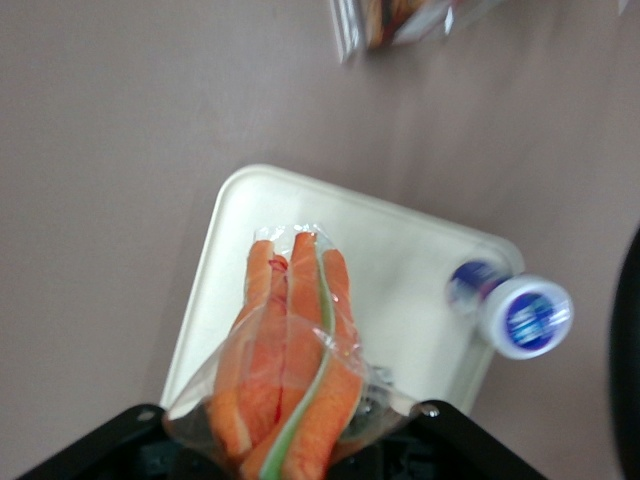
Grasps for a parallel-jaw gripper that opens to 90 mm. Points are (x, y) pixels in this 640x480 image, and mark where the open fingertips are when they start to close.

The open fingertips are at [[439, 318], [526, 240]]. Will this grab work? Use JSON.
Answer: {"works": false, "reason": "slips"}

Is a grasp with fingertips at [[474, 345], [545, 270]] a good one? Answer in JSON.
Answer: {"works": true}

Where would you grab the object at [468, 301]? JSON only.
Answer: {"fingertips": [[466, 345], [549, 266]]}

